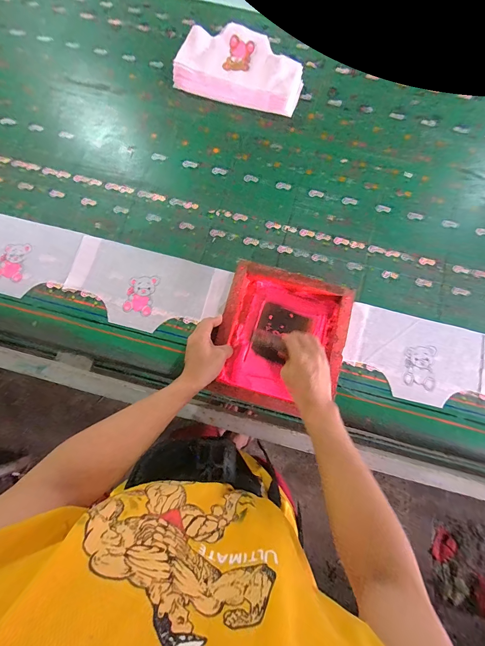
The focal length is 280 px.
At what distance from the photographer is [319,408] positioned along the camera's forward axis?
44.1 centimetres

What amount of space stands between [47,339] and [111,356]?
13.8cm

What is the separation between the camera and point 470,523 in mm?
1294

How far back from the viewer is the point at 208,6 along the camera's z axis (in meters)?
0.774

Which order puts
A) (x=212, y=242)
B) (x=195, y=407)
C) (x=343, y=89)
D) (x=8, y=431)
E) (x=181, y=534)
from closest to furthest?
(x=181, y=534) → (x=195, y=407) → (x=212, y=242) → (x=343, y=89) → (x=8, y=431)

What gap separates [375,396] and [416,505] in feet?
3.908

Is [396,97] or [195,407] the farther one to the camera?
[396,97]

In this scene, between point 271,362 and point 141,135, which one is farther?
point 141,135

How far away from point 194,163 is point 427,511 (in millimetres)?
1728

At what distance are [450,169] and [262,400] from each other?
69.1cm

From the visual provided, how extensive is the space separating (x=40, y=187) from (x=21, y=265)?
19.6 centimetres

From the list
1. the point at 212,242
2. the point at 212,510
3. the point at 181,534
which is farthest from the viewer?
the point at 212,242

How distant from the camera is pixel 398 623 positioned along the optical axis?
29.1cm

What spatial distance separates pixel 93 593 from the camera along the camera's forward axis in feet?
0.641

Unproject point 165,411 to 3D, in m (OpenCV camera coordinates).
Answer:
(-0.121, 0.138, 0.446)

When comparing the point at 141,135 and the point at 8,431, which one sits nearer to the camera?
the point at 141,135

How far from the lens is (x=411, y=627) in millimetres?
283

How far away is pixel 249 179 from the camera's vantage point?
2.139 feet

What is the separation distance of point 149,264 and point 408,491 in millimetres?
1549

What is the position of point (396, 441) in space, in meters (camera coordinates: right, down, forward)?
(0.316, 0.242, 0.583)

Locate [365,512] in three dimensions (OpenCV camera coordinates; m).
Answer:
(0.159, 0.243, 0.367)

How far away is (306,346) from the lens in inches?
18.45

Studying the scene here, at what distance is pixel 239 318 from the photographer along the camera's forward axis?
58.7 cm
